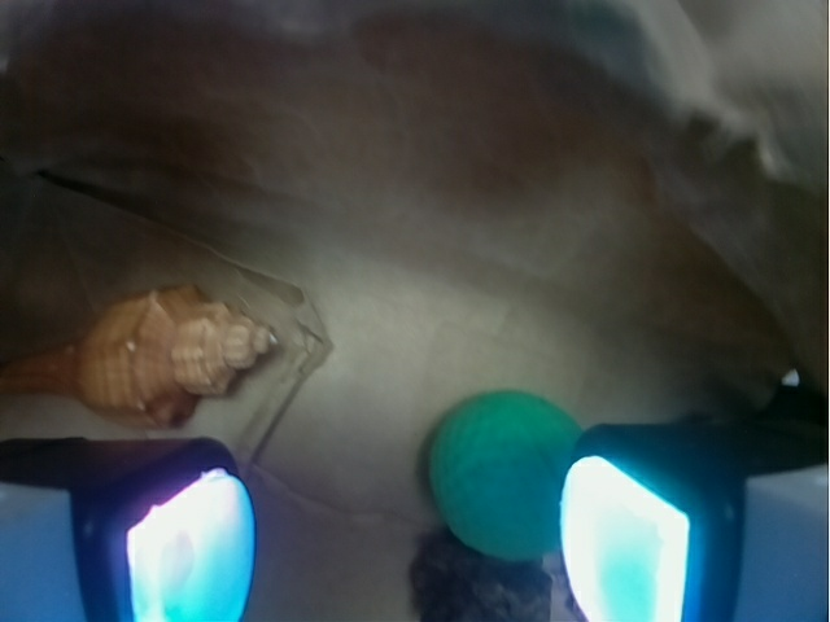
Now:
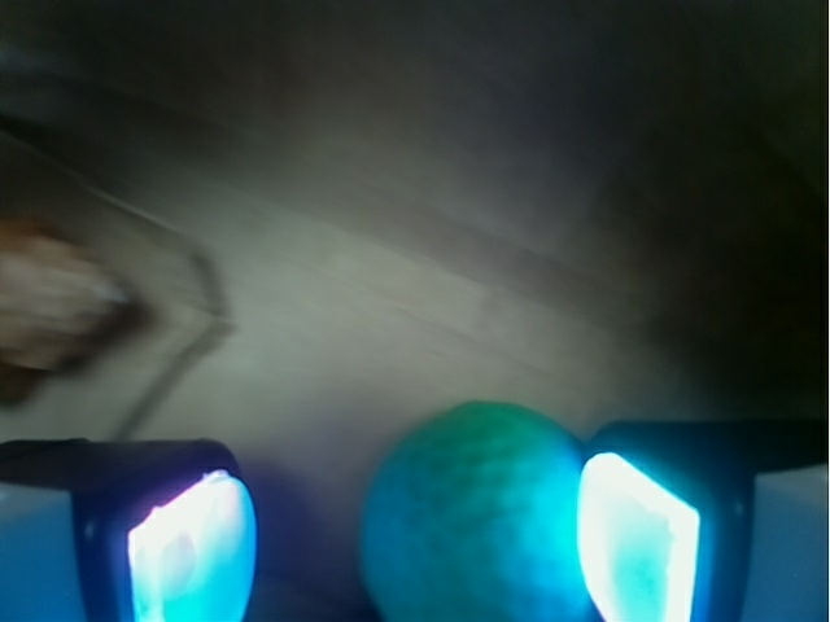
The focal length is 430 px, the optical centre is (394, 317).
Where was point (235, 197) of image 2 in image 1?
[325, 251]
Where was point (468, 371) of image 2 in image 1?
[500, 362]
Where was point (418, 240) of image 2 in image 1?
[459, 273]
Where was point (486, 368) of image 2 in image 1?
[512, 359]
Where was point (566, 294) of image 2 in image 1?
[562, 303]
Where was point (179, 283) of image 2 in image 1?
[292, 318]
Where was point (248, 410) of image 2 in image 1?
[353, 404]
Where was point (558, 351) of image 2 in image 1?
[558, 342]
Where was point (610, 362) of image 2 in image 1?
[593, 346]
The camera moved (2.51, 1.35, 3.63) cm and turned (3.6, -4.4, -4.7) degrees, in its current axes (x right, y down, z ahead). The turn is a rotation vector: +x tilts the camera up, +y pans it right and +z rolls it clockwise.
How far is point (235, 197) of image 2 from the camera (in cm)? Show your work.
In image 1: (325, 251)
Lens distortion: small
Corrected for the turn = (325, 251) rotated by (-3.6, 4.4, 4.7) degrees = (363, 275)
Disparity in x = 363 - 235 = 128 px
Pixels from centre = 363 - 394 = -31 px
Depth = (focal length * move right - pixels from centre * move ahead) / disparity = (430 * 2.51 - (-31) * 3.63) / 128 = (1079.3 - (-112.53)) / 128 = 1191.83 / 128 = 9.3 cm
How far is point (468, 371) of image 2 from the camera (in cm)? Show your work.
In image 1: (500, 362)
Lens distortion: small
Corrected for the turn = (500, 362) rotated by (-3.6, 4.4, 4.7) degrees = (532, 401)
Disparity in x = 532 - 468 = 64 px
Pixels from centre = 532 - 394 = 138 px
Depth = (focal length * move right - pixels from centre * move ahead) / disparity = (430 * 2.51 - 138 * 3.63) / 64 = (1079.3 - 500.94) / 64 = 578.36 / 64 = 9.0 cm
